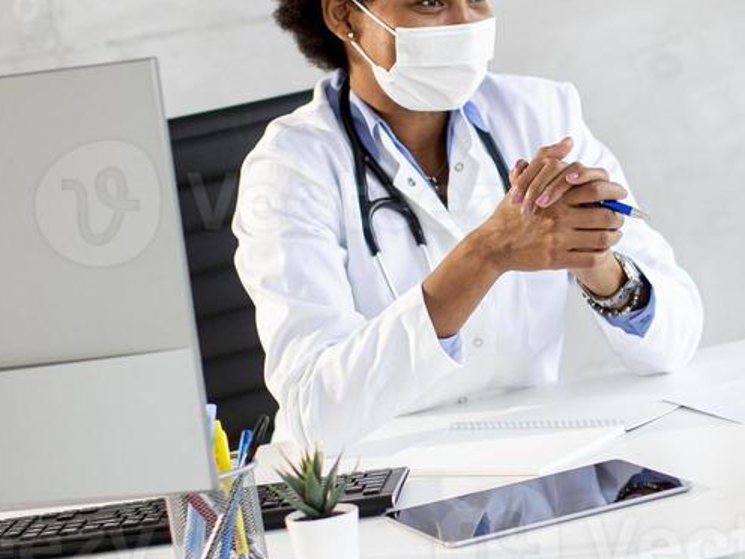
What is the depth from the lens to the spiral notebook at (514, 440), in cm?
233.8
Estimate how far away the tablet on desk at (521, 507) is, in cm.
199.0
